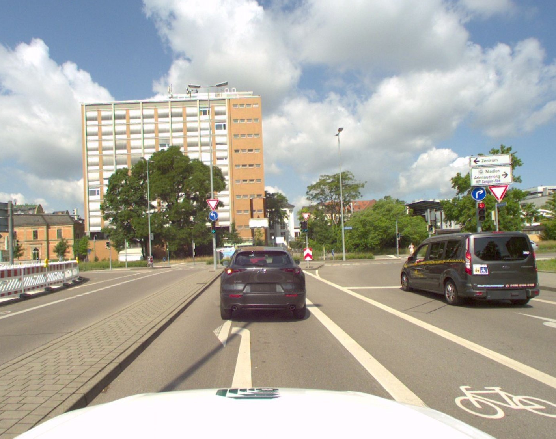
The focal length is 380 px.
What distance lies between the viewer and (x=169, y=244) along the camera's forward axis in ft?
203

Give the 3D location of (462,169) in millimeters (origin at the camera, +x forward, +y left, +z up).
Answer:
(17954, -8003, 2127)

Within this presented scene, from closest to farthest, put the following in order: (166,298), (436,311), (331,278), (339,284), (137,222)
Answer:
(436,311), (166,298), (339,284), (331,278), (137,222)

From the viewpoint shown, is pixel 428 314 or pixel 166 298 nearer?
pixel 428 314

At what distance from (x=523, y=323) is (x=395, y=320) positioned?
224cm

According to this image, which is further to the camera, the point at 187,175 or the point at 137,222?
the point at 187,175

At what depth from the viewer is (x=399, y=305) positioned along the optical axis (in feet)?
31.8

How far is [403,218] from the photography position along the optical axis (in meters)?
53.4

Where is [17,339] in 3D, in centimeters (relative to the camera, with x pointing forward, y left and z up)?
(620, 461, -209)

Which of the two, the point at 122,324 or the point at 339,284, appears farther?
the point at 339,284

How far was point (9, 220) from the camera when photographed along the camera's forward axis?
28511mm

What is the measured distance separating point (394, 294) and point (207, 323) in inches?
259

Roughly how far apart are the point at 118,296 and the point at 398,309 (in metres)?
8.64

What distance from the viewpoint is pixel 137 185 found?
60678 mm

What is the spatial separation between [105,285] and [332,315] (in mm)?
12940

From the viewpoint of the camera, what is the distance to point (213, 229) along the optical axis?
238 feet

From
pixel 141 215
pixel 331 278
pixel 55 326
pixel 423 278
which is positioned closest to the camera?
pixel 55 326

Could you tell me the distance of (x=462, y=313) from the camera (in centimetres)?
858

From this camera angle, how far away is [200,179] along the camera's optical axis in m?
63.6

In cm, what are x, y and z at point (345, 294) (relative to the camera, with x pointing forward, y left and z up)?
(1196, -200, -233)

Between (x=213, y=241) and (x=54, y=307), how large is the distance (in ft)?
197

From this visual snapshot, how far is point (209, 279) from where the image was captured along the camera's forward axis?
1644 centimetres

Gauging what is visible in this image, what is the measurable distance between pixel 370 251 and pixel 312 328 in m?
55.0
